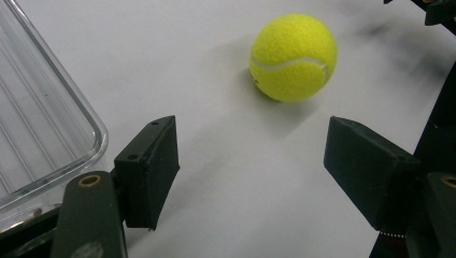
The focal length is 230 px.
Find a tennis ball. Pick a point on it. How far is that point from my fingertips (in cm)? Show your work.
Where the fingertips would meet: pixel (249, 142), depth ≈ 11.2 cm
Tennis ball: pixel (294, 55), depth ≈ 15.3 cm
Ahead = object depth − fingertip depth = 15.3 − 11.2 = 4.1 cm
Right of the fingertips ≈ 3.4 cm
Down from the fingertips ≈ -5.5 cm
Distance = √(ahead² + right² + down²) = √(4.1² + 3.4² + (-5.5)²) = 7.7 cm
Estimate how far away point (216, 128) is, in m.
0.17
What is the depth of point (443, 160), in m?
0.26
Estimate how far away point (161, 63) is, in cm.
18.3
